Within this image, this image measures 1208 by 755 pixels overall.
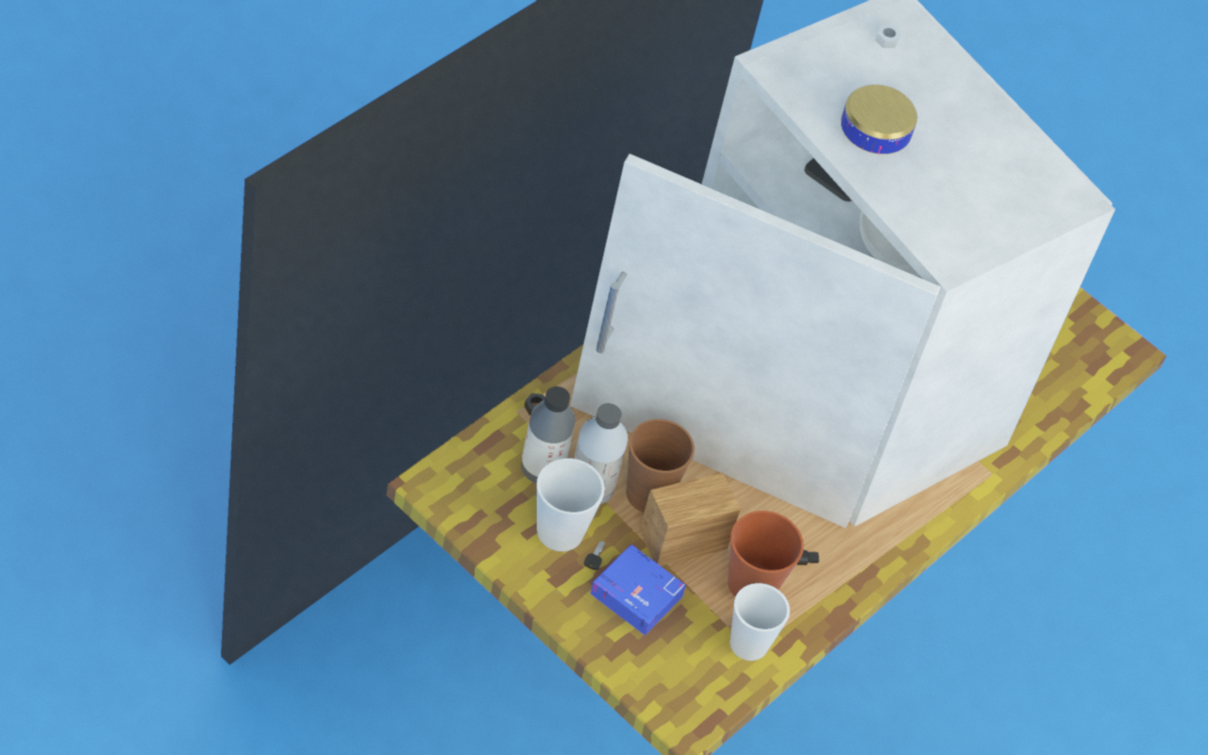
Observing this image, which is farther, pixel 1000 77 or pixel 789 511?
pixel 1000 77

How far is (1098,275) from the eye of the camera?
4612 millimetres

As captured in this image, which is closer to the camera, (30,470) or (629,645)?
(629,645)

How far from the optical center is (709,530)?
316.6cm

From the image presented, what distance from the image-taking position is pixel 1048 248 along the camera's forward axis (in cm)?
297.7

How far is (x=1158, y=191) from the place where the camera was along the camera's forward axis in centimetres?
475.7

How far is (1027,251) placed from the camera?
2950 mm

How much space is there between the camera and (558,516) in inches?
122.45

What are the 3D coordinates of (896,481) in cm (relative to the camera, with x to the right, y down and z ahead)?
(36.3, 13.0, 324.0)

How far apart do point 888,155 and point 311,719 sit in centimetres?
137.1

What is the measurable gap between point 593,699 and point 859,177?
1240 mm

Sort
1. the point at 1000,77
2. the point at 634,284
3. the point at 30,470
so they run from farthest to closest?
the point at 1000,77
the point at 30,470
the point at 634,284

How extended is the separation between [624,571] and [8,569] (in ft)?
3.993

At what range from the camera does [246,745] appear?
12.519ft

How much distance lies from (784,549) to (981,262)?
0.462m

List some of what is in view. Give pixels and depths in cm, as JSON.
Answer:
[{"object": "cup", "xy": [757, 620], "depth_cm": 314.1}, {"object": "bottle", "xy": [603, 445], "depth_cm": 314.3}]

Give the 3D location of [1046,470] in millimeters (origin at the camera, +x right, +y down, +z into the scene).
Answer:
(735, 155, 4332)

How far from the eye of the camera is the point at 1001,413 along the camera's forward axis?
3.284m
